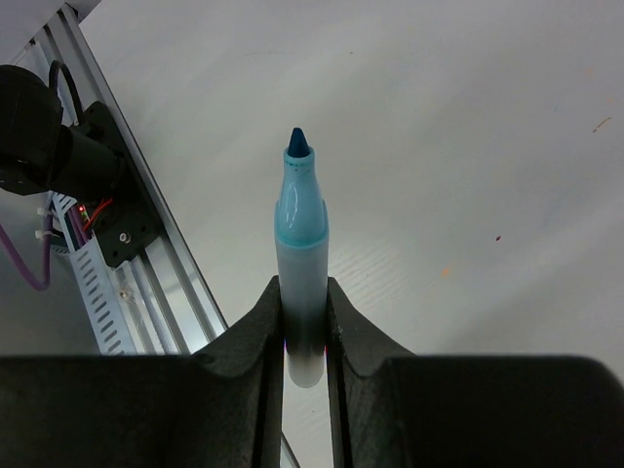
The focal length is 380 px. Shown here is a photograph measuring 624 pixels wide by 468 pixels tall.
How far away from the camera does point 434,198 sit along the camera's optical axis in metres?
0.275

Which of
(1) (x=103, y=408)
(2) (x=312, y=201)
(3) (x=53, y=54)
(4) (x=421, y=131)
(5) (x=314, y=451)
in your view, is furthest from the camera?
(3) (x=53, y=54)

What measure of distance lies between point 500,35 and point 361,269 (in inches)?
8.04

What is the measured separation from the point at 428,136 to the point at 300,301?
221mm

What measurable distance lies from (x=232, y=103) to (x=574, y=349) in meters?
0.338

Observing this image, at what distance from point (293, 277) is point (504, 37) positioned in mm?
282

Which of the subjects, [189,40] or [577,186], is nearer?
[577,186]

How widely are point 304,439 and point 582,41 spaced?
0.340 meters

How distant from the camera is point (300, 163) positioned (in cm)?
8.7

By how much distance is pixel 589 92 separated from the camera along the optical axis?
25.1cm

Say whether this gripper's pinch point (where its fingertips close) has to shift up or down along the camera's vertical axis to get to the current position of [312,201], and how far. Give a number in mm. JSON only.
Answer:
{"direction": "up", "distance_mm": 29}

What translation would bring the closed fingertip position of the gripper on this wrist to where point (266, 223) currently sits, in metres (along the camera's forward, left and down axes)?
(0.177, 0.035, -0.030)

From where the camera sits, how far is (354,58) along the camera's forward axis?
12.90 inches

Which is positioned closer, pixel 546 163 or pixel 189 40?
pixel 546 163

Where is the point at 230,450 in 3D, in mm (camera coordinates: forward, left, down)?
(54, 11, 31)

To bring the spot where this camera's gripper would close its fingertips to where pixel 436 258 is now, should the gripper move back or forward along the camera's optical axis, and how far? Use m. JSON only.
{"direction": "forward", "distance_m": 0.117}

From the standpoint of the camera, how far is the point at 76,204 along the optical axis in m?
0.427

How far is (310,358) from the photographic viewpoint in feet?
0.424

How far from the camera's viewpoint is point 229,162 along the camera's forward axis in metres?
0.356

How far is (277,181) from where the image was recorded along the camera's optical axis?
0.330m

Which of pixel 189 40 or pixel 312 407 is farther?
pixel 189 40

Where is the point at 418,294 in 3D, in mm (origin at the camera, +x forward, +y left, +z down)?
(265, -76, 42)

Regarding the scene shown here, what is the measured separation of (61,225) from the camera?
0.428 metres

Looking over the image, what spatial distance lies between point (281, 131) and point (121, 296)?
0.221 meters

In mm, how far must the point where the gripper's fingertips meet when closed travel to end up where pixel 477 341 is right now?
154

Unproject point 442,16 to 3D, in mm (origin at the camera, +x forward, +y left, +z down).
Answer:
(304, -107, -177)

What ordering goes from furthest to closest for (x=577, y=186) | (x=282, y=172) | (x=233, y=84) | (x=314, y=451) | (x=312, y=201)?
(x=233, y=84) → (x=282, y=172) → (x=314, y=451) → (x=577, y=186) → (x=312, y=201)
